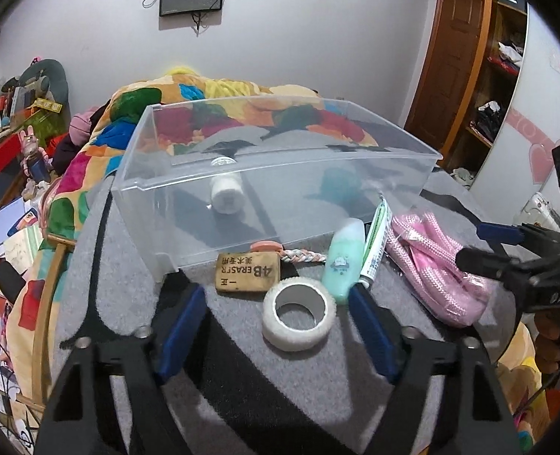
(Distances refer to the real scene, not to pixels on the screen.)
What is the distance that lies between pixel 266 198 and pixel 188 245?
5.6 centimetres

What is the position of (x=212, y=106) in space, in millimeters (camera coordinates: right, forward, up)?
(-71, 212, 129)

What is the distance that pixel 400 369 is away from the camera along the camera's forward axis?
58 millimetres

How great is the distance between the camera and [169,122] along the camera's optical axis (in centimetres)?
20.2

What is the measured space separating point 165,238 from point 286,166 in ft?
0.26

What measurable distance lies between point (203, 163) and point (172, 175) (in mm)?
160

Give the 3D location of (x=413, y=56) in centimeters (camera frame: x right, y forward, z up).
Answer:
(132.7, 148.4, 168.3)

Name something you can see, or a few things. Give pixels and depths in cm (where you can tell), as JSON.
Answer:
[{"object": "white tape roll", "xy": [299, 313], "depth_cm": 13.3}, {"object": "braided cord", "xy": [302, 256]}, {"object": "wooden door", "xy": [452, 60]}, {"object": "bagged pink rope", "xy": [435, 265]}, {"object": "mint green bottle", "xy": [344, 262], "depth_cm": 13.5}, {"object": "shelf", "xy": [501, 78]}]

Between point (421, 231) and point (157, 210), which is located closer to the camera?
point (157, 210)

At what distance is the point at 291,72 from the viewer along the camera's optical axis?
4.805ft

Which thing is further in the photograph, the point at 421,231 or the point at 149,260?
the point at 421,231

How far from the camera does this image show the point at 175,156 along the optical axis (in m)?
0.23

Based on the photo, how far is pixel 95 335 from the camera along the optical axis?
0.320 ft

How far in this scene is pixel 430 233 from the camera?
0.16m

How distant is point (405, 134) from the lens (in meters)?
0.20

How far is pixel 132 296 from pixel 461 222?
0.34 m

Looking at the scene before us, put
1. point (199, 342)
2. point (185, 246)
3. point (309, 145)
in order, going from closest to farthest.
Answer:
point (199, 342) → point (185, 246) → point (309, 145)

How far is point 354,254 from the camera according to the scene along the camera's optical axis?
13.9 cm
